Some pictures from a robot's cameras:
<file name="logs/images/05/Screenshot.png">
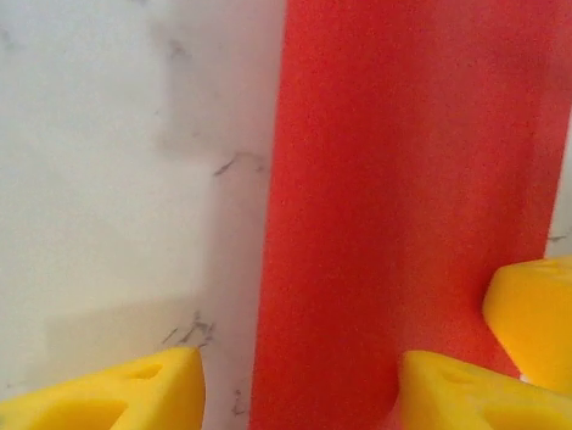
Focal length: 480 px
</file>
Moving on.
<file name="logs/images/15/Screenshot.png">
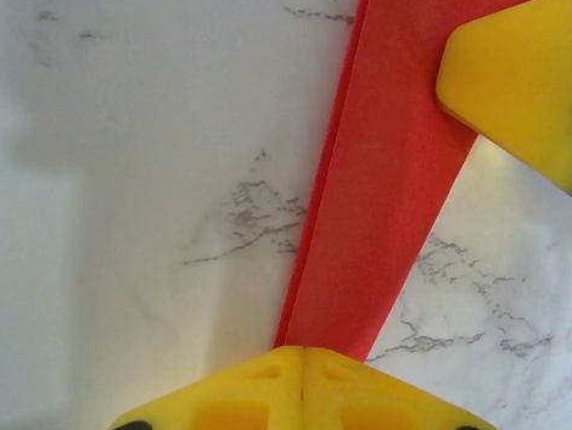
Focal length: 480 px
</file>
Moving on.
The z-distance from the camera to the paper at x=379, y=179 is 9.7 cm.
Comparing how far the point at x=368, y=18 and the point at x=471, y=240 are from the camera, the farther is the point at x=471, y=240.
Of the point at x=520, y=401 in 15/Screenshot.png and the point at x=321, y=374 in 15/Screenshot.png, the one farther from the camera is the point at x=520, y=401 in 15/Screenshot.png.
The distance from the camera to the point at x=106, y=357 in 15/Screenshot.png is 7.3 cm.
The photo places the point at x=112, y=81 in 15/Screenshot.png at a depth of 6.8 cm.
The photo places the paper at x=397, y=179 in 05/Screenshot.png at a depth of 10.5 cm.
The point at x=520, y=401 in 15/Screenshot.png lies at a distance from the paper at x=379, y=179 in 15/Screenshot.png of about 9.9 cm.
